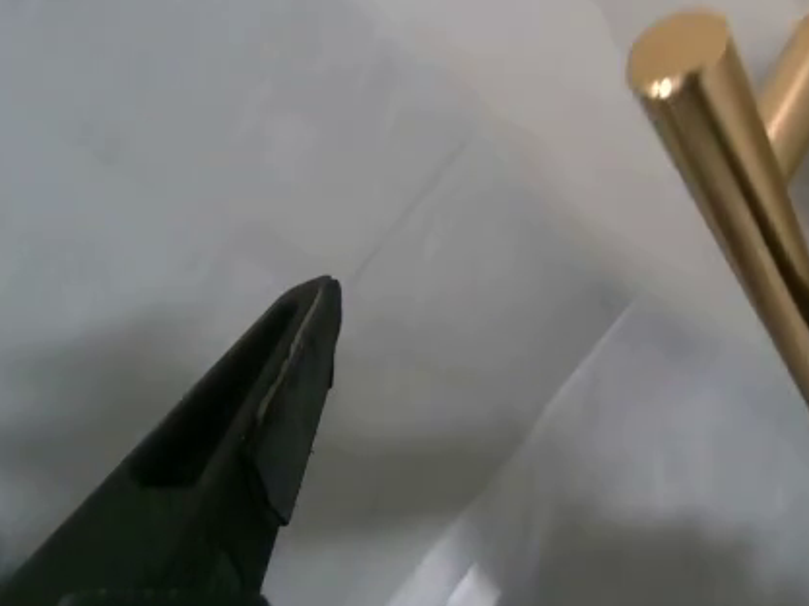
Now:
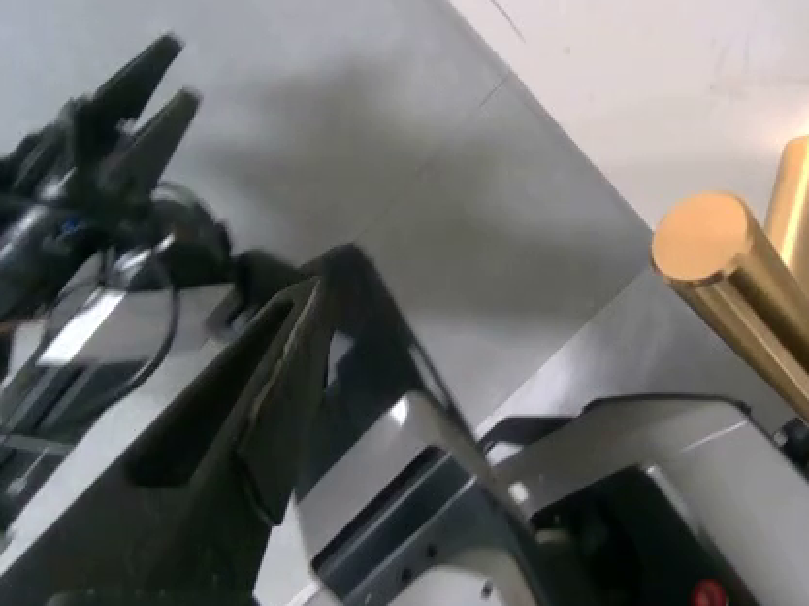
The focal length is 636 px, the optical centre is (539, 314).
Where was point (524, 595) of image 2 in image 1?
out of view
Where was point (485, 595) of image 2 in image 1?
out of view
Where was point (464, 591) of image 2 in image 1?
out of view
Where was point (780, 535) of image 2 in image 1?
out of view
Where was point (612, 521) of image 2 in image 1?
out of view
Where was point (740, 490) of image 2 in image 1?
out of view
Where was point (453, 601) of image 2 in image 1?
out of view
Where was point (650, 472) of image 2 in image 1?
out of view
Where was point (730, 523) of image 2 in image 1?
out of view
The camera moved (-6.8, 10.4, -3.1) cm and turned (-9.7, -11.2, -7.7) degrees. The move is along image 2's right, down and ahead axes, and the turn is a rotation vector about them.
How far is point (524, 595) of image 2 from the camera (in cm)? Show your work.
Match in image 1: out of view, so can't triangulate
Estimated depth ≈ 49.3 cm
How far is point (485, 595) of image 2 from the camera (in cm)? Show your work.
Match in image 1: out of view, so can't triangulate
Estimated depth ≈ 49.1 cm
